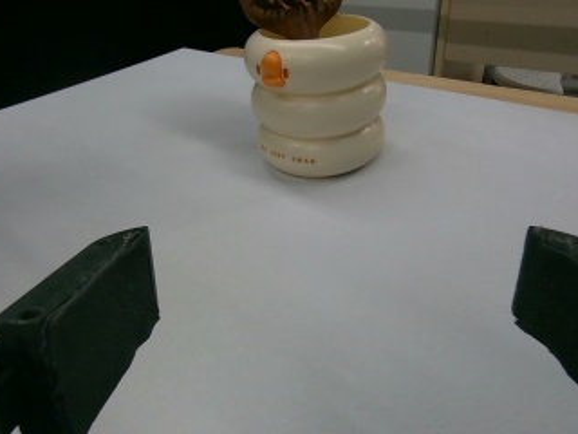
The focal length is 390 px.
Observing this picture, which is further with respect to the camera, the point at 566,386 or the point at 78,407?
the point at 566,386

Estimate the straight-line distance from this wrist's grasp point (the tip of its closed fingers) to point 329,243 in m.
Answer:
0.131

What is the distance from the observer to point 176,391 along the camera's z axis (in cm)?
17.5

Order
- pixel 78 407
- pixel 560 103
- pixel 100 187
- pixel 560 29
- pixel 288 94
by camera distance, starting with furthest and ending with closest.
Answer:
pixel 560 29 → pixel 560 103 → pixel 100 187 → pixel 288 94 → pixel 78 407

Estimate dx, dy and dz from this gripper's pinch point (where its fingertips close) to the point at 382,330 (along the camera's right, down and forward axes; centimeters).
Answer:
(3.3, 4.8, 7.7)

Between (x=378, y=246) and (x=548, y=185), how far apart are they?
0.136 metres

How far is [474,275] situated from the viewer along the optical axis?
209mm

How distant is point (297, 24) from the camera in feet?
0.895

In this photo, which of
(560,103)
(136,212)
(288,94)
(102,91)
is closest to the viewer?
(288,94)

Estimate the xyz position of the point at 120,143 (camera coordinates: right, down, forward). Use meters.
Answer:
(-0.164, -0.071, 0.386)

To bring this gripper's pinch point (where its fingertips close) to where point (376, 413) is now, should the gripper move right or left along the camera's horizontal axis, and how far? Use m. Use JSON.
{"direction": "right", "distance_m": 0.024}

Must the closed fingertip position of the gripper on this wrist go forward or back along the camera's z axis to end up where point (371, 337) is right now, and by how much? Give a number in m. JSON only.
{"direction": "forward", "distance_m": 0.074}

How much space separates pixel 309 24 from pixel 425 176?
0.137m

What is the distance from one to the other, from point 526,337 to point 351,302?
8.2 centimetres

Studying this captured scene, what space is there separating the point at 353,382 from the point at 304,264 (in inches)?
3.02

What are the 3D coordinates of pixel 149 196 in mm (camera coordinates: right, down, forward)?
(-108, -16, 306)

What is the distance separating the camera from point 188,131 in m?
0.397

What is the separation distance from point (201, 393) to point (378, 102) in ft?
0.716

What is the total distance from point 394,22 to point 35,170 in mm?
1409

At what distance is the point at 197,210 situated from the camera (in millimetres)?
285

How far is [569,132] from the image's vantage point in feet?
1.057

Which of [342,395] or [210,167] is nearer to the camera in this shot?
[342,395]

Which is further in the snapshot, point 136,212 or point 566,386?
point 136,212

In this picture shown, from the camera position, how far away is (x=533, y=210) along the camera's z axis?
24.7cm

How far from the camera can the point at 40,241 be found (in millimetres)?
272

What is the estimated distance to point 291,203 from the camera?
0.919 ft

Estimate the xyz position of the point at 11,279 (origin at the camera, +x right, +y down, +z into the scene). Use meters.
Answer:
(-0.170, 0.038, 0.244)
